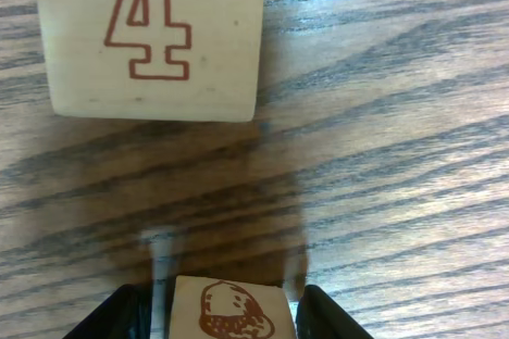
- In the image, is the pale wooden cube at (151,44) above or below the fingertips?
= above
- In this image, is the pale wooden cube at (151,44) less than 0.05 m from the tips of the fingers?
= no
